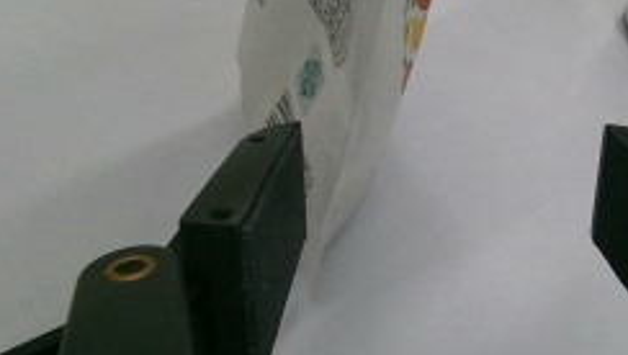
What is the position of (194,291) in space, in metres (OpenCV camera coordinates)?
(-0.015, 0.015, 0.076)

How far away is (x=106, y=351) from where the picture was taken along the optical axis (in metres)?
0.062

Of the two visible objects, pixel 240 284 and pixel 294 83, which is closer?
pixel 240 284

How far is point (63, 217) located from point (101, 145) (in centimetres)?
2.4

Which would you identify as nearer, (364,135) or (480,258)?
(364,135)

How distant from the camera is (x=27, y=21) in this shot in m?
0.187

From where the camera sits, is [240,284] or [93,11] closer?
[240,284]

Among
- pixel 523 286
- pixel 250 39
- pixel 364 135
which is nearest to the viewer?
pixel 364 135

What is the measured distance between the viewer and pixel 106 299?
69 millimetres

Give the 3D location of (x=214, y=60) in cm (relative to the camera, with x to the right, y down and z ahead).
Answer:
(-3.2, -3.9, 19.3)

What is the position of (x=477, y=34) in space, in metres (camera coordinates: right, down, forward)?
(0.067, -0.059, 0.221)

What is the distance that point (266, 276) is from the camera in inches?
3.28

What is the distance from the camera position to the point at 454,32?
8.63 inches

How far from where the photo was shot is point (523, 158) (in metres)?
0.196

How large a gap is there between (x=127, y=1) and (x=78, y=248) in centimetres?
8.9

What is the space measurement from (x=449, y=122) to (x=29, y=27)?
0.459 ft

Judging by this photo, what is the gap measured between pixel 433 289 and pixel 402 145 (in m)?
0.051

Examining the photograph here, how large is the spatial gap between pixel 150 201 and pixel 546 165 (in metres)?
0.135

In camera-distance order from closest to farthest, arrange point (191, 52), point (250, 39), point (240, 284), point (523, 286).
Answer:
point (240, 284)
point (250, 39)
point (523, 286)
point (191, 52)

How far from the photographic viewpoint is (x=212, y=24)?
0.656 feet

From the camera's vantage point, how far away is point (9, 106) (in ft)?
0.568

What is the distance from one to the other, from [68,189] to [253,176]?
0.096m

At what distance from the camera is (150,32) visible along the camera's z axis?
0.636 ft
